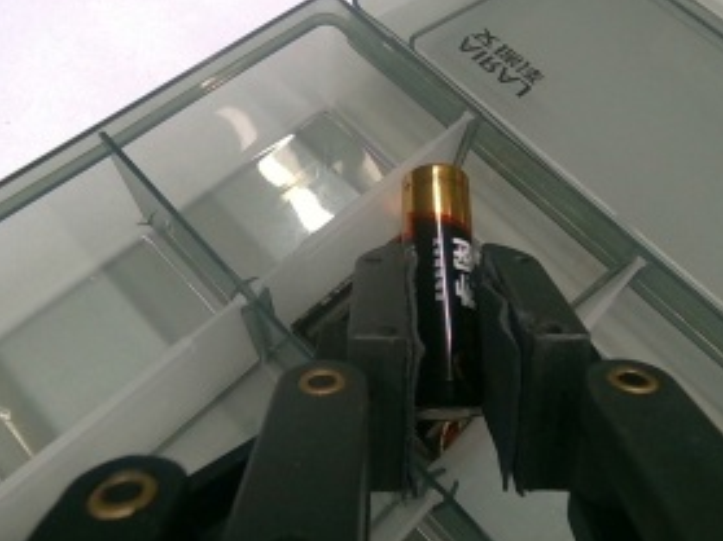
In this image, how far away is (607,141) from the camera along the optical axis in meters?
0.164

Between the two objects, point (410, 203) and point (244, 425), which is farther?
point (244, 425)

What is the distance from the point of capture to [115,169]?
12.8 centimetres

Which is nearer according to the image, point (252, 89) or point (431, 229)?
point (431, 229)

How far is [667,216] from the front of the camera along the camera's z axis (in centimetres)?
15.7

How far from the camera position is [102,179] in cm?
12.8

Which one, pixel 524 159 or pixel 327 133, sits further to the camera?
pixel 327 133

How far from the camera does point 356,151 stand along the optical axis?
6.65 inches

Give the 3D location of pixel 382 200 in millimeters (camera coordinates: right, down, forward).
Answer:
(4, -14, 114)

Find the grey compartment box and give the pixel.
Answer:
(169, 244)

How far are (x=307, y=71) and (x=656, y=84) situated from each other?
0.116 metres

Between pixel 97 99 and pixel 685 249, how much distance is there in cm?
17.7

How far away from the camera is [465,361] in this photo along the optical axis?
85mm

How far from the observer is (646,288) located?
4.52 inches

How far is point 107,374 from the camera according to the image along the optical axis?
0.458 feet

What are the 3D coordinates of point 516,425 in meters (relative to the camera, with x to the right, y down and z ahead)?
(0.021, 0.020, 0.074)

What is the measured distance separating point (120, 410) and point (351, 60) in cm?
10.6

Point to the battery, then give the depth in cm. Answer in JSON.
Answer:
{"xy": [444, 296], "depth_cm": 8.8}
